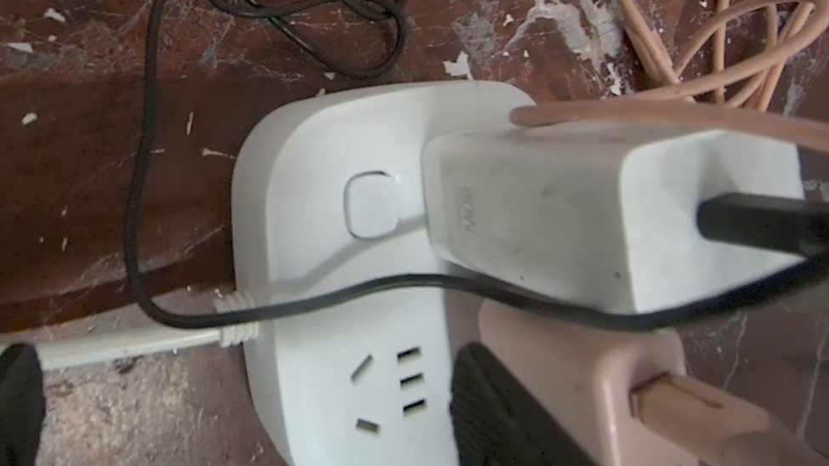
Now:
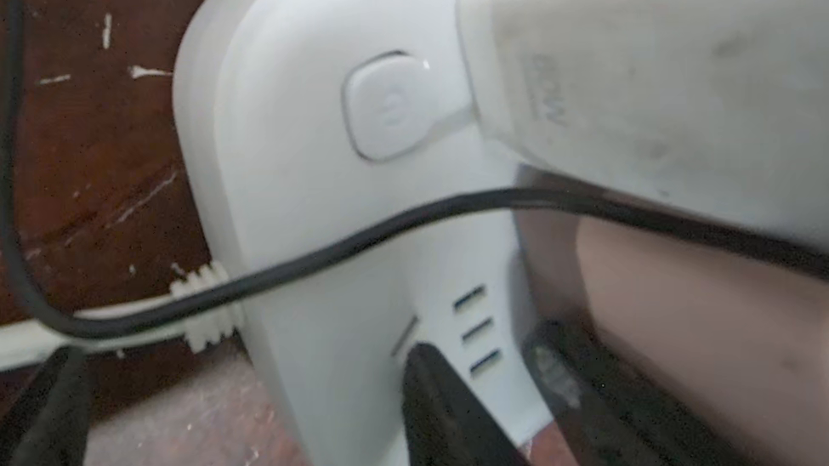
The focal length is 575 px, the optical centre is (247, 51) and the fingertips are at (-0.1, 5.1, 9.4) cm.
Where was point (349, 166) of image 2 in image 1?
[344, 240]
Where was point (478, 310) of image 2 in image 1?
[414, 365]
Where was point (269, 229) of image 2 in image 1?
[290, 276]
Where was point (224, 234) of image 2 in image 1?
[256, 274]
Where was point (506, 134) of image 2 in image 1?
[443, 238]
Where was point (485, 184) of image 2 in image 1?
[427, 269]
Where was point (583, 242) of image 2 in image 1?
[482, 318]
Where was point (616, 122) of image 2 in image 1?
[499, 232]
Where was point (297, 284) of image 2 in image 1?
[297, 316]
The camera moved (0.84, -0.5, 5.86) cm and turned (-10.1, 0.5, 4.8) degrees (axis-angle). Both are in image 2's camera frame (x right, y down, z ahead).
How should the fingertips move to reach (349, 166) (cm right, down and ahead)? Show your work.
Same point in image 1: (344, 240)
Lens distortion: small, but non-square pixels can throw off triangulation
Estimated depth ≈ 9.1 cm
Right of the camera = (x - centre x) * depth / focal length = (349 - 247) * 9.1 / 575 = 1.6 cm
Down from the camera = (y - centre y) * depth / focal length = (166 - 51) * 9.1 / 575 = 1.8 cm
Offset = (right, down, depth) - fingertips = (1.6, 1.8, 9.1) - (-0.1, 5.1, 9.4) = (1.7, -3.3, -0.3) cm
Between the fingers? no
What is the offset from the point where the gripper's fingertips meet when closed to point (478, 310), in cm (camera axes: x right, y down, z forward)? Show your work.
Same point in image 1: (414, 365)
Lens distortion: small, but non-square pixels can throw off triangulation
Estimated depth ≈ 10.3 cm
Right of the camera ≈ 4.1 cm
Down from the camera ≈ 4.3 cm
Offset = (right, down, depth) - fingertips = (4.1, 4.3, 10.3) - (-0.1, 5.1, 9.4) = (4.2, -0.8, 0.9) cm
Between the fingers? maybe
